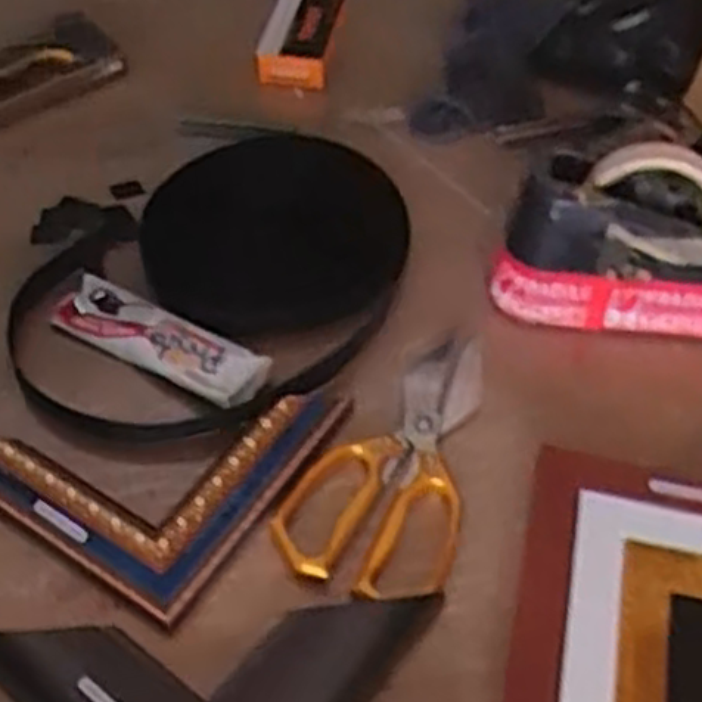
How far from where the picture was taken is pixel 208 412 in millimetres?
694

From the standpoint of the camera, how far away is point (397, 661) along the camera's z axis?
60.3 cm

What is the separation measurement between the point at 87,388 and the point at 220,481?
12.5 centimetres

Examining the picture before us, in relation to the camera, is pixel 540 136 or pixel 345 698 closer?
pixel 345 698

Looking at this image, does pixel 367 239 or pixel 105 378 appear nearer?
pixel 105 378

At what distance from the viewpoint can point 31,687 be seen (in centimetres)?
57.0

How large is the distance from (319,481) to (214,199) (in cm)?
27.9

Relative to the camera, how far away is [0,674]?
0.58 m

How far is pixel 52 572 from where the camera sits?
0.62m

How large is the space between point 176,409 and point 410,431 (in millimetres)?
158

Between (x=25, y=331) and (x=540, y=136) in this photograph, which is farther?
(x=540, y=136)

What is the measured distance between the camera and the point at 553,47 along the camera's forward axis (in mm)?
935

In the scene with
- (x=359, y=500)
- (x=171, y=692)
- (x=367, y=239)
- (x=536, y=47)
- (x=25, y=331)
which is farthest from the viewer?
(x=536, y=47)

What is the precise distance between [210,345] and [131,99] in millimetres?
306

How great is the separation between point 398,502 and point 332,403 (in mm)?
86

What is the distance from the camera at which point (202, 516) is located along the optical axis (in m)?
0.64

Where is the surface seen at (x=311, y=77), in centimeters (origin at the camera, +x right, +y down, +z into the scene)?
(-3.6, -24.7, 95.4)

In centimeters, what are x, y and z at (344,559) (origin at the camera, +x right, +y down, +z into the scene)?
(-0.5, 12.7, 63.7)

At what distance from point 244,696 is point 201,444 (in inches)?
7.13

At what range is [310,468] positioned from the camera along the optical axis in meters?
0.68

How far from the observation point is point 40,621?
1.992 feet

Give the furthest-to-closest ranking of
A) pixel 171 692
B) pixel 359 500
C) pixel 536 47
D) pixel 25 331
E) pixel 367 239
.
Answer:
pixel 536 47
pixel 367 239
pixel 25 331
pixel 359 500
pixel 171 692

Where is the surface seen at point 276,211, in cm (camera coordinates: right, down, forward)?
(-6.1, -11.2, 84.8)
